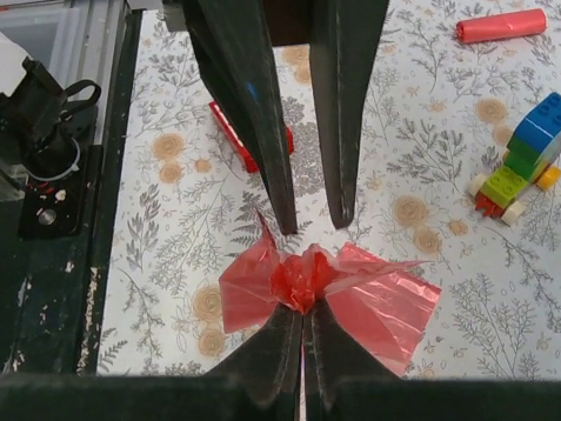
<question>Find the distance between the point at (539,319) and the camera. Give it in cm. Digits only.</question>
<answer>43.8</answer>
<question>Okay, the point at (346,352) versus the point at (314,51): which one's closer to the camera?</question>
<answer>point at (346,352)</answer>
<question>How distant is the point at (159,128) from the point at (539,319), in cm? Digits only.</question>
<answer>49.0</answer>
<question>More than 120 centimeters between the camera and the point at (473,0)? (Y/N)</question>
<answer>N</answer>
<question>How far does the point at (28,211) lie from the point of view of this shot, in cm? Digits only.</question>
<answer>55.3</answer>
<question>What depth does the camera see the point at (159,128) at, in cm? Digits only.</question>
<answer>60.2</answer>
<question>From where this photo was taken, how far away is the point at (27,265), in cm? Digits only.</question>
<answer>52.4</answer>
